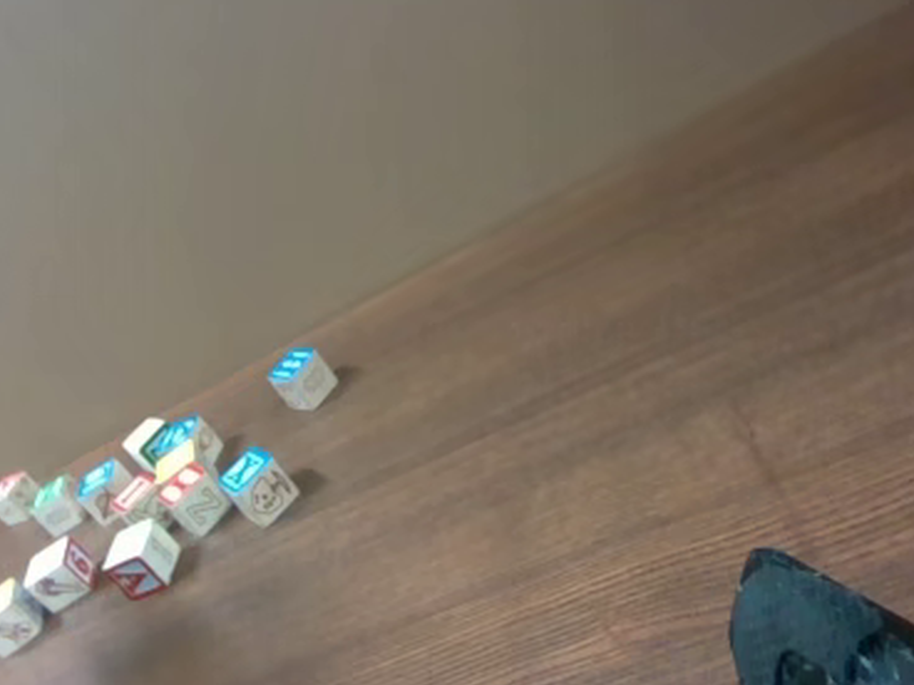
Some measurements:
Looking through the camera, the whitish animal cube at pixel (58, 579) is about 20.2 inches away.
Going straight from the whitish animal cube at pixel (58, 579) to the cream cube at pixel (299, 376) covers 7.9 inches.
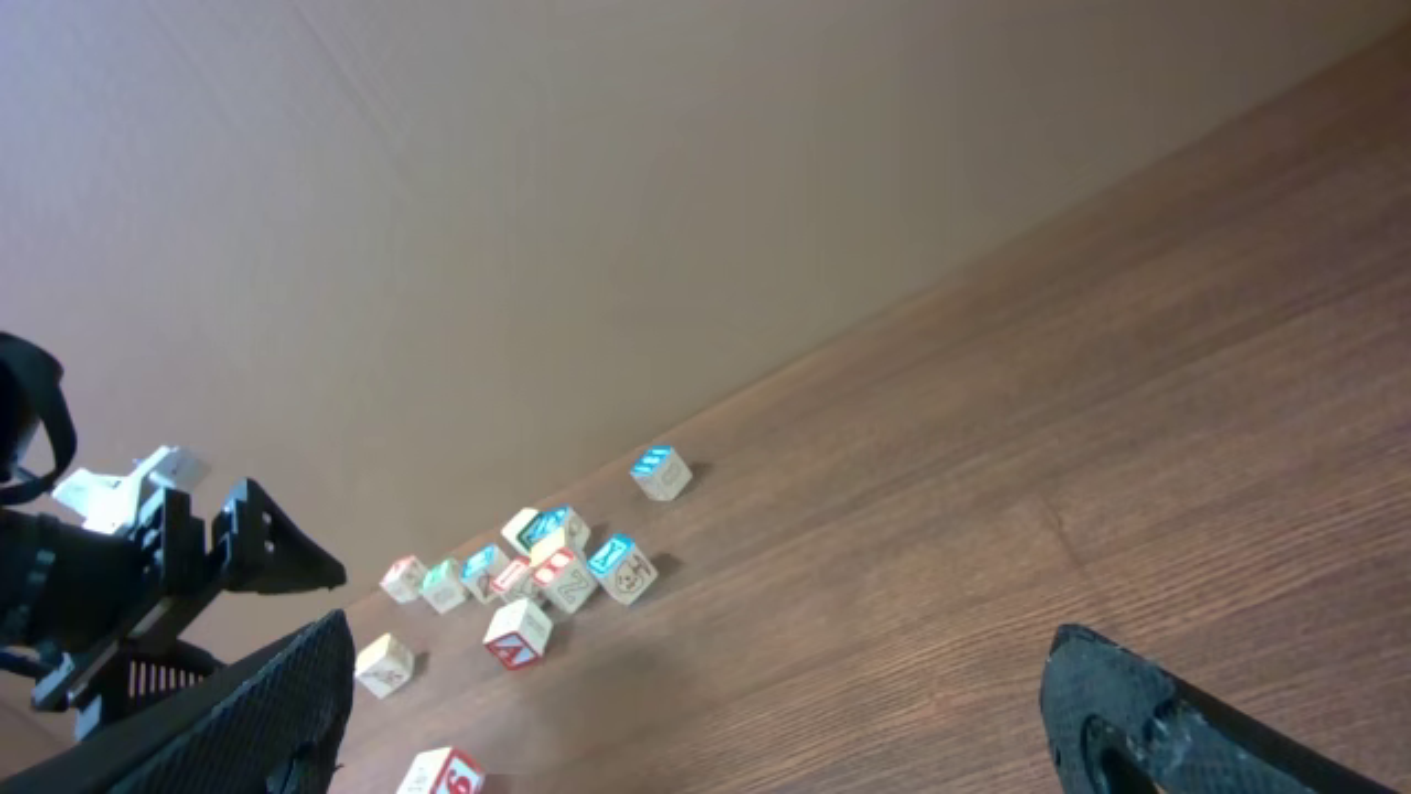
Looking through the camera, the whitish animal cube at pixel (516, 636) is about 18.3 inches away.
Going straight from the whitish animal cube at pixel (516, 636) to the white animal cube at pixel (384, 664) covers 5.9 inches.
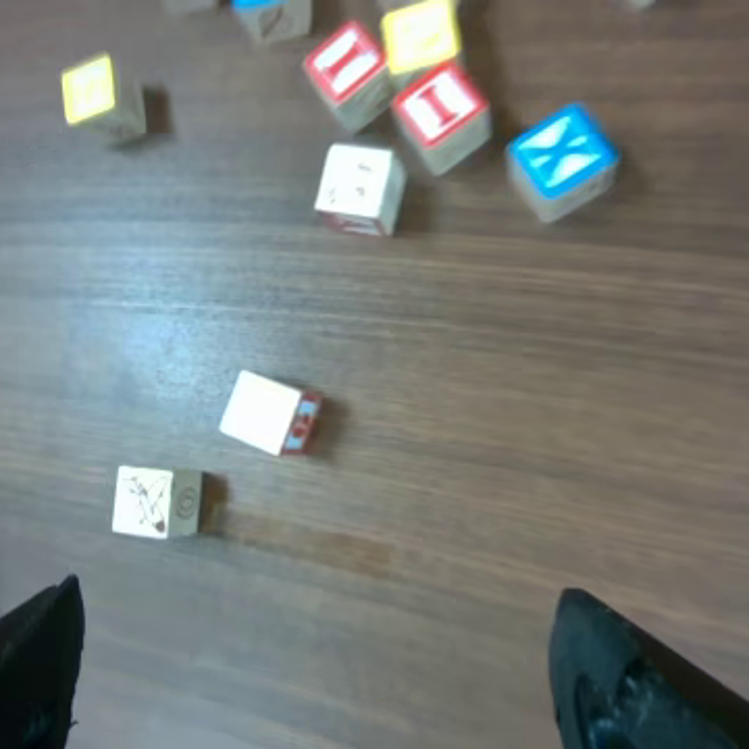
Looking through the camera, the cream wooden letter cube at pixel (269, 417) is about 11.4 inches away.
Going straight from the cream wooden letter cube at pixel (269, 417) to the airplane cube at pixel (560, 155) covers 6.3 inches.
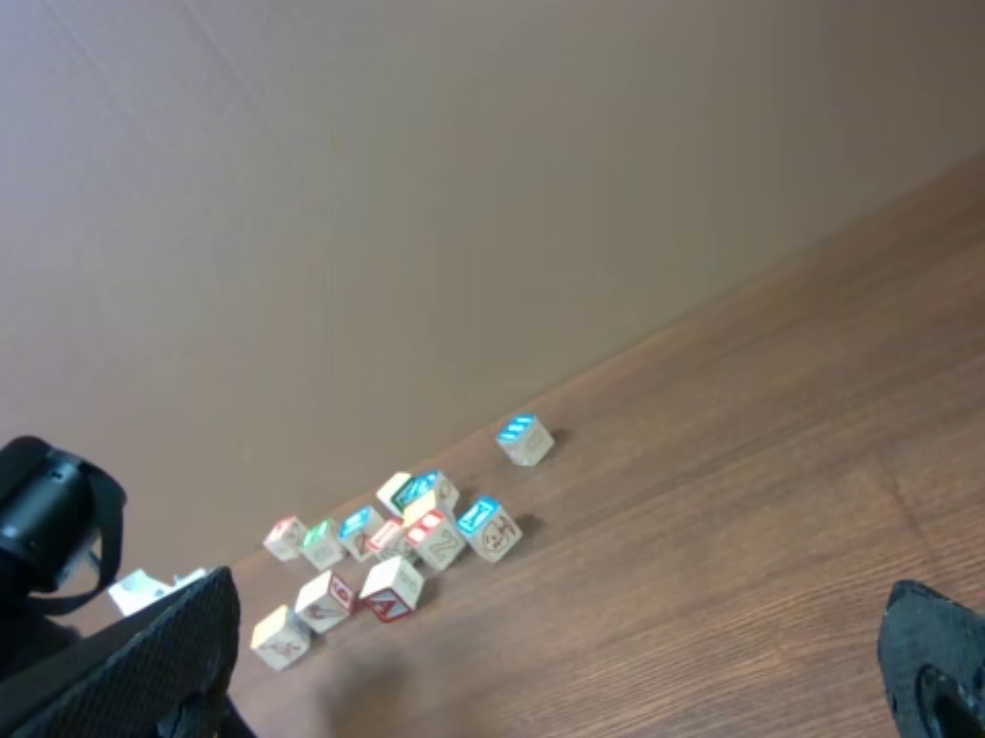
Looking through the camera, the white animal cube at pixel (282, 636) is about 19.9 inches away.
Going straight from the white animal cube at pixel (282, 636) to the cream cube at pixel (327, 601) covers 1.6 inches.
